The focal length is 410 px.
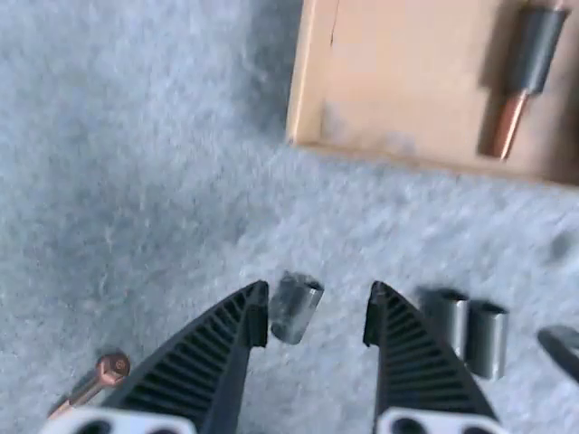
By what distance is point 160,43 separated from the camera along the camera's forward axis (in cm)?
22.2

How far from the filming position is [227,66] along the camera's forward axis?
0.712 ft

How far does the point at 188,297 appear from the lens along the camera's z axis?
0.780 ft

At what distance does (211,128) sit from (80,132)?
0.081m

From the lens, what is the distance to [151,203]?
0.236 meters

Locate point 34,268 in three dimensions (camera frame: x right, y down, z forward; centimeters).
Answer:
(-16.7, 3.2, 25.8)

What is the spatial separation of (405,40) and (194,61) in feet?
0.361

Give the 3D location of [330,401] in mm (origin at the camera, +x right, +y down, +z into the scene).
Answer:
(17, 104, 230)

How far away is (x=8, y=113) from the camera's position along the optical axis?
24.6cm

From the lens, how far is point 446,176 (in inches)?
7.93

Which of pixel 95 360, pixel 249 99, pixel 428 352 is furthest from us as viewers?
pixel 95 360

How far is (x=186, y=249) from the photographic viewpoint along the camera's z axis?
9.22 inches

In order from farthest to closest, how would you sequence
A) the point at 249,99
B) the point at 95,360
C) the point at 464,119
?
the point at 95,360, the point at 249,99, the point at 464,119

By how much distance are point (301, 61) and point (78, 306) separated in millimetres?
204

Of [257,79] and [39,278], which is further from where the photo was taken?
[39,278]

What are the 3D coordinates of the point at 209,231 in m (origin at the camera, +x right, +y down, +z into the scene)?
(-0.051, 0.008, 0.230)

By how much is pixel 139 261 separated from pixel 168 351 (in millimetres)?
166

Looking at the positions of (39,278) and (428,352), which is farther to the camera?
(39,278)

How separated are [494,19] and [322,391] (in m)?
0.208

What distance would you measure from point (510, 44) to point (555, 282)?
11.4cm

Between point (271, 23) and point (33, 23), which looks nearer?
point (271, 23)

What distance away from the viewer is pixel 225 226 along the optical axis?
227 mm

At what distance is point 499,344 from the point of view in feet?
0.637
